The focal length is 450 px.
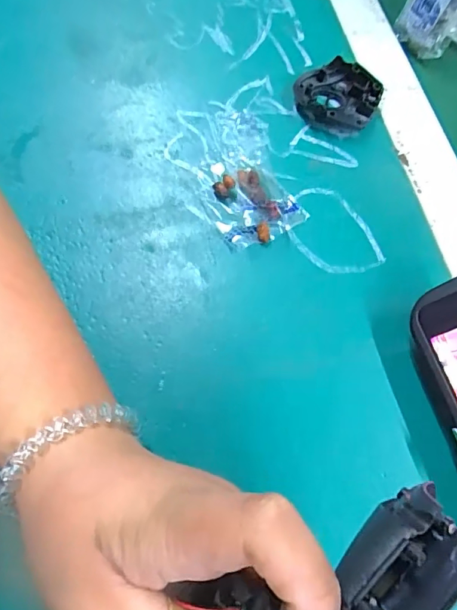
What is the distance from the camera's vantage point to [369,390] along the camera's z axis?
0.791 ft

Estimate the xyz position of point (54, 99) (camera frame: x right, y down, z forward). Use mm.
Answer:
(-134, -158, 338)

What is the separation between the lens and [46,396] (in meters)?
0.19

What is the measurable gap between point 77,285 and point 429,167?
0.25m

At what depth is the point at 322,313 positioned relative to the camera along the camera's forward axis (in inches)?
10.39

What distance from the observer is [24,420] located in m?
0.18

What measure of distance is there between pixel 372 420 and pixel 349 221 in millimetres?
126

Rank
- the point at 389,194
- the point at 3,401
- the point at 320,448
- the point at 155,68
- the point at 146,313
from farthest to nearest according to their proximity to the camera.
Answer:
the point at 155,68, the point at 389,194, the point at 146,313, the point at 320,448, the point at 3,401

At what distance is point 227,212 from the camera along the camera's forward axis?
0.959ft

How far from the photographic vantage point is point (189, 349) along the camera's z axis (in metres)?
0.26

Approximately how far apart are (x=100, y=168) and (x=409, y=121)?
0.749 ft

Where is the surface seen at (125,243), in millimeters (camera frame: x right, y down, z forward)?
(-66, -40, 284)

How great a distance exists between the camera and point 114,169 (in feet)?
1.00

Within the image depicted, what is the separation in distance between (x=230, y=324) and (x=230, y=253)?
0.05 meters

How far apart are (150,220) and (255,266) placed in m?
0.08

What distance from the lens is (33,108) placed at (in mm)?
332

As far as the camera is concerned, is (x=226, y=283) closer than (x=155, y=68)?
Yes

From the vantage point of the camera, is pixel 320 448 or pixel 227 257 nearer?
pixel 320 448

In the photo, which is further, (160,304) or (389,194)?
(389,194)

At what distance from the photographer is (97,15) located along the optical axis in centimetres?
37.6

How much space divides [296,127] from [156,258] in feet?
0.47

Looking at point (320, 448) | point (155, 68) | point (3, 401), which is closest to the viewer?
point (3, 401)

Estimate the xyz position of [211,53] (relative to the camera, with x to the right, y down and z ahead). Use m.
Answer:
(-0.013, -0.199, 0.349)
